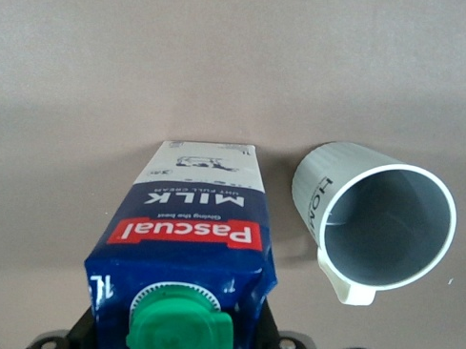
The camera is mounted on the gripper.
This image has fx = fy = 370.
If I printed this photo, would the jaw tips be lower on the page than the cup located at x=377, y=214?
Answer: yes
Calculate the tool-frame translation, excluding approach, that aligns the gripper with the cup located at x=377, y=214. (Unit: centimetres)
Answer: 14.8 to the right, then 2.8 up
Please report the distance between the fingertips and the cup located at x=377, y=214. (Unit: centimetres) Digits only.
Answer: 20.0
